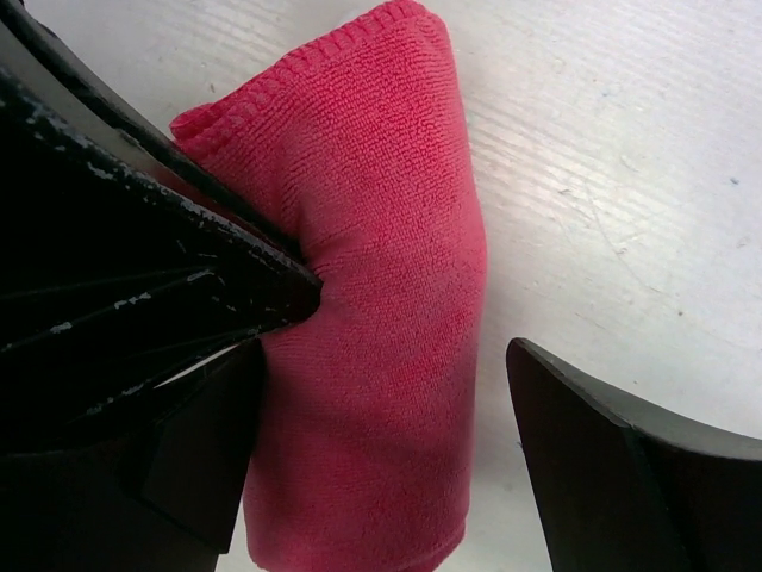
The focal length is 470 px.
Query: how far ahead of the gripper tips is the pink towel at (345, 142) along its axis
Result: 1.4 cm.
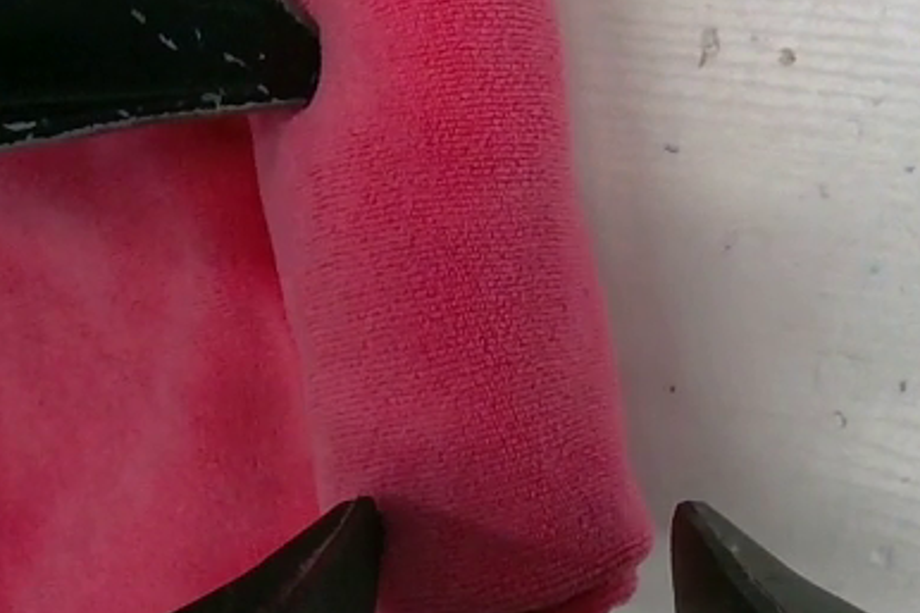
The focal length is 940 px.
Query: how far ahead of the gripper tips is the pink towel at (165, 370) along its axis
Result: 5.4 cm.
